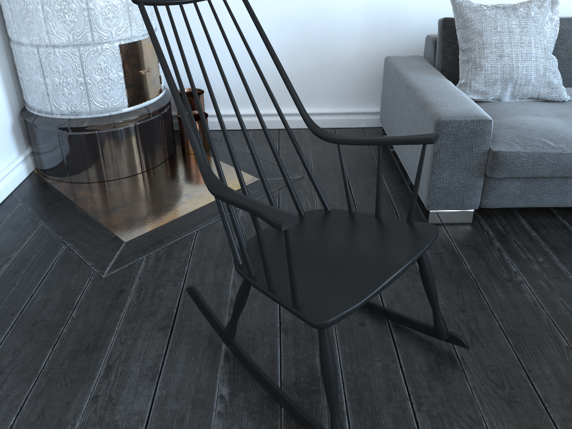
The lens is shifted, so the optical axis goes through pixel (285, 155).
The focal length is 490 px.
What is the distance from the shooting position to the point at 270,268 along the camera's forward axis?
115 cm

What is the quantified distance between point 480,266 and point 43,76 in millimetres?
2049

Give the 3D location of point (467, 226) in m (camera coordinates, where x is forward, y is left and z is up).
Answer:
(2.07, -0.76, -0.30)

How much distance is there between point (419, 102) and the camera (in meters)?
2.11

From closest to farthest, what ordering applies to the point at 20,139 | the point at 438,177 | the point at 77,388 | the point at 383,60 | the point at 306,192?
the point at 77,388
the point at 438,177
the point at 306,192
the point at 20,139
the point at 383,60

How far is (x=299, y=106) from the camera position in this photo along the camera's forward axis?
4.96 ft

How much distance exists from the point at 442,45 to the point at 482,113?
0.74 meters

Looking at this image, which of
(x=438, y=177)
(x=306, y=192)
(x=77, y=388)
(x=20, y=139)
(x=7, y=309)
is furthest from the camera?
(x=20, y=139)

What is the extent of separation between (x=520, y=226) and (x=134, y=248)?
62.8 inches

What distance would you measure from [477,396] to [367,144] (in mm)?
742

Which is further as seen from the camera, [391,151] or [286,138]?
[286,138]

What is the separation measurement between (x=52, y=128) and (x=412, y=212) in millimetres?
1777

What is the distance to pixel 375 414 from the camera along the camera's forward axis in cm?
128

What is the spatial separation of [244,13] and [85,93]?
101 cm

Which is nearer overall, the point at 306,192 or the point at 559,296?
the point at 559,296

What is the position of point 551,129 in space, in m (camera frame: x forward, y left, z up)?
(2.02, -1.09, 0.11)

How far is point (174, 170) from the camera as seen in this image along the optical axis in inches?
101

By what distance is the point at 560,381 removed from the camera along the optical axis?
136 centimetres

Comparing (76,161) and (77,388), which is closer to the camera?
(77,388)

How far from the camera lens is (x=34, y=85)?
7.60 ft

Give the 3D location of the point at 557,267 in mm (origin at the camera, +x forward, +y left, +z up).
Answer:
(1815, -1001, -411)

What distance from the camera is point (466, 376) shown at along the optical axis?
1.39 m

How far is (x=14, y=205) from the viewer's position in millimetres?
2278
